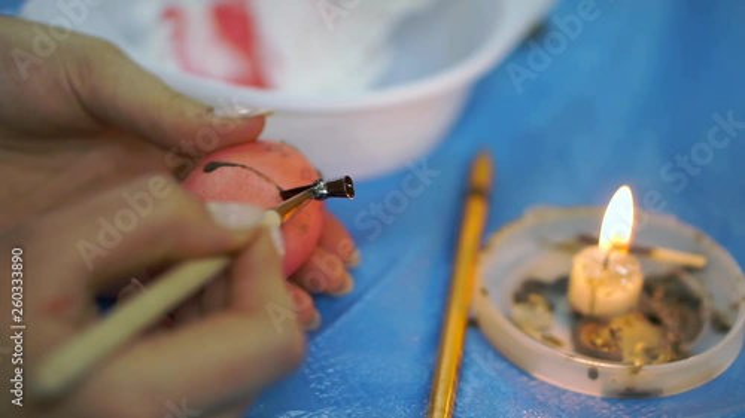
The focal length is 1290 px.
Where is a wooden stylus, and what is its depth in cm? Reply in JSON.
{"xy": [139, 314], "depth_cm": 33.1}
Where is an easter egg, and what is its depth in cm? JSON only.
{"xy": [262, 189], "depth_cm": 41.9}
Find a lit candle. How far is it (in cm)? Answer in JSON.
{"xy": [608, 265], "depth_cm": 44.0}
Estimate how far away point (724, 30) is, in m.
0.55
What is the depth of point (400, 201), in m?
0.53
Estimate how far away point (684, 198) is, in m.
0.52
